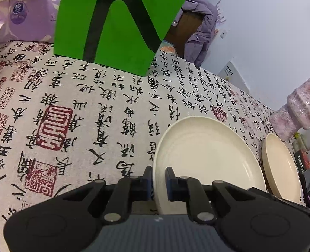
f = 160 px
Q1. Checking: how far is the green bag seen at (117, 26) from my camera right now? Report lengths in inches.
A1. approximately 7.6 in

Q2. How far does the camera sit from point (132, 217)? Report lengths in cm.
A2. approximately 5.9 cm

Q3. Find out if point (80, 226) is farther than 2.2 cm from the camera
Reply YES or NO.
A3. YES

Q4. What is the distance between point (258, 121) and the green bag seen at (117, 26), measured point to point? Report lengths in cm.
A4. approximately 42.1 cm

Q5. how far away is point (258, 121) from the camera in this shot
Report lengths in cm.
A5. approximately 38.8 cm

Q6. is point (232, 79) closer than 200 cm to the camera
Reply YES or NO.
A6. YES

